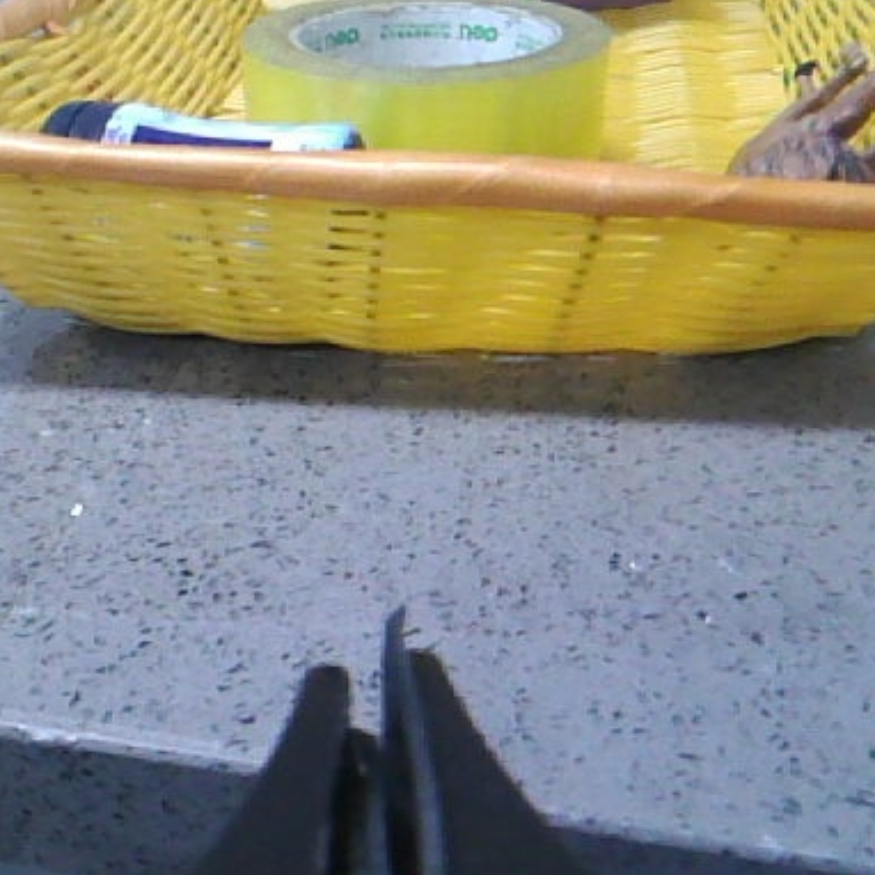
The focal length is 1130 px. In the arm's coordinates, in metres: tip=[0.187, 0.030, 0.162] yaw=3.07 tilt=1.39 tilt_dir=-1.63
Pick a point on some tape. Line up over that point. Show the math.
Tape: pixel (450, 74)
Going straight down, the gripper lands: below the picture
Offset right in the picture ≈ 0.022 m
Offset up in the picture ≈ 0.224 m
Picture right, in the arm's axes = (cos(yaw), sin(yaw)) = (cos(3.07), sin(3.07)) = (-0.997, 0.072)
Picture up, in the arm's axes = (-sin(yaw), cos(yaw)) = (-0.072, -0.997)
Move = offset right · picture right + offset up · picture up = 0.022 · (-0.997, 0.072) + 0.224 · (-0.072, -0.997) = (-0.038, -0.222) m
Goal = tip + move = (0.187, 0.030) + (-0.038, -0.222) = (0.149, -0.192) m
Length of the move = √((-0.038)² + (-0.222)²) = 0.225 m
Lined up to begin with (within 0.02 m)? 0.225 ≥ 0.02, so no
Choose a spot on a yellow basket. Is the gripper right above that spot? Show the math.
Yellow basket: pixel (640, 248)
Going straight down, the gripper lands: below the picture
Offset right in the picture ≈ 0.057 m
Offset up in the picture ≈ 0.145 m
Picture right, in the arm's axes = (cos(yaw), sin(yaw)) = (cos(3.07), sin(3.07)) = (-0.997, 0.072)
Picture up, in the arm's axes = (-sin(yaw), cos(yaw)) = (-0.072, -0.997)
Move = offset right · picture right + offset up · picture up = 0.057 · (-0.997, 0.072) + 0.145 · (-0.072, -0.997) = (-0.067, -0.140) m
Goal = tip + move = (0.187, 0.030) + (-0.067, -0.140) = (0.120, -0.110) m
Length of the move = √((-0.067)² + (-0.140)²) = 0.155 m
Lined up (within 0.02 m)? 0.155 ≥ 0.02, so no
